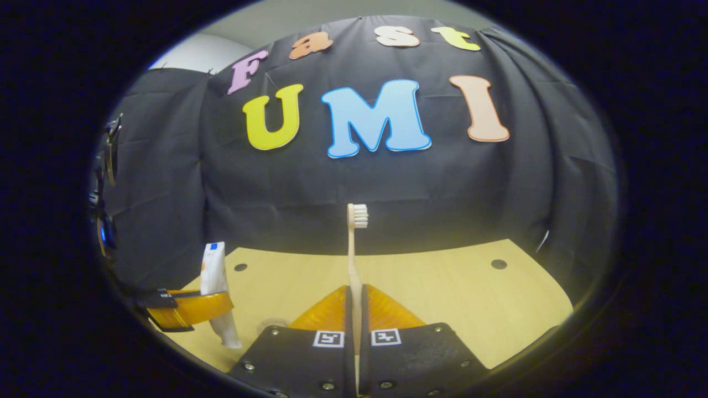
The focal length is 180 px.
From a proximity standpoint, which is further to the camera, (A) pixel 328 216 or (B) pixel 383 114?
(A) pixel 328 216

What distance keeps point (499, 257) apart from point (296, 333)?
629 millimetres

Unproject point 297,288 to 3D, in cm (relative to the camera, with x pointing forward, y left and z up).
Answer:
(42.9, 16.0, -26.8)

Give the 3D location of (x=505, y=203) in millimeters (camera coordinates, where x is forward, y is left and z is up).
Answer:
(498, -569, 1)

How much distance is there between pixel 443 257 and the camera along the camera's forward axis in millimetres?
507

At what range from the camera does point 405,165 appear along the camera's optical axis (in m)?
0.578

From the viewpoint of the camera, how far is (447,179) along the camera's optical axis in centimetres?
54.8

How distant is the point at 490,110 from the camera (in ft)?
1.360

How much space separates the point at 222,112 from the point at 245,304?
3.476 feet

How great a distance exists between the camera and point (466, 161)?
20.17 inches

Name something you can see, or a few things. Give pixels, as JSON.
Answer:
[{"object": "round coaster", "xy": [270, 323]}, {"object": "tube", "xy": [213, 276]}, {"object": "pale wooden toothbrush", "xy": [352, 260]}]

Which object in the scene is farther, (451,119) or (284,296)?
(451,119)

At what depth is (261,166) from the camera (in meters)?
0.697

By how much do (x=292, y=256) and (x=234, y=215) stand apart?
0.421 metres

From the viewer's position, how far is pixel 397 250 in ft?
2.147

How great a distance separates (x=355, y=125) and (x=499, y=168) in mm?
558

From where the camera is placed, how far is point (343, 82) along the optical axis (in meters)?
0.551

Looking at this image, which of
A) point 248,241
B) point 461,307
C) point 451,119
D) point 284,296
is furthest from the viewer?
point 248,241
